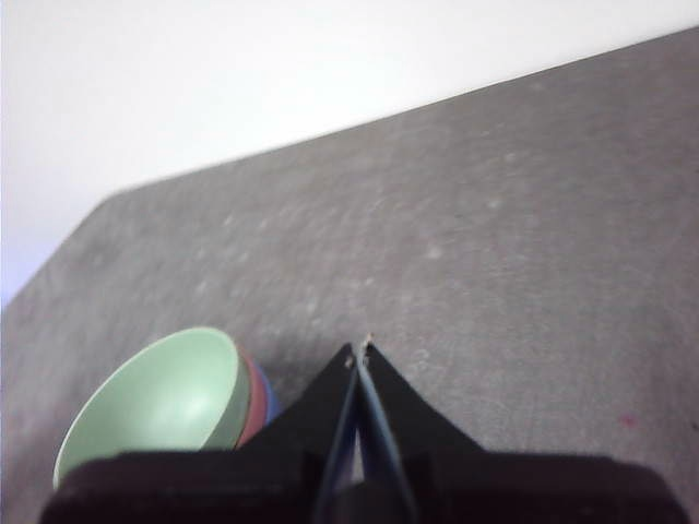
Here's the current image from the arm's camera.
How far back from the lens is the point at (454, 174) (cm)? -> 60.5
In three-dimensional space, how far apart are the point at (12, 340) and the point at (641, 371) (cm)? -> 83.2
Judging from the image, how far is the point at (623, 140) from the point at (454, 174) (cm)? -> 18.2
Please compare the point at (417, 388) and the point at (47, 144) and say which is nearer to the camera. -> point at (417, 388)
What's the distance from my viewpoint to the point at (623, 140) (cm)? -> 52.6
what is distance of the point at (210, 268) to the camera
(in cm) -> 67.9
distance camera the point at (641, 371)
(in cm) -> 34.8
